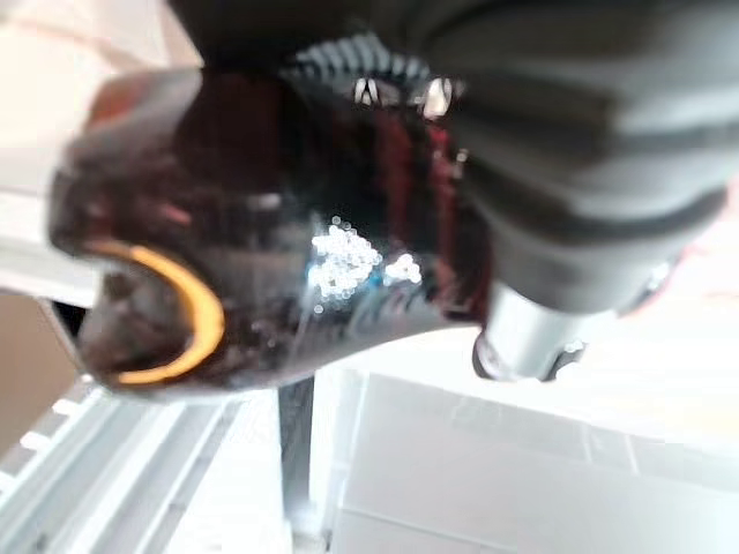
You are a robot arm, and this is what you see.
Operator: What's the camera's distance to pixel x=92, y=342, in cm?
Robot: About 7.8 cm.
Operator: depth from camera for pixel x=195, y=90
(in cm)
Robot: About 7.3 cm from the camera.
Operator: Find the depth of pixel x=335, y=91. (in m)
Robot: Roughly 0.075 m from the viewpoint.
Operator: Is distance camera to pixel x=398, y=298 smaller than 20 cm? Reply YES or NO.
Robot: YES.
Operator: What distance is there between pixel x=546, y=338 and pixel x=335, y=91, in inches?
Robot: ~2.8 in
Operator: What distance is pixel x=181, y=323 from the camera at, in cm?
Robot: I'd estimate 7.8 cm.
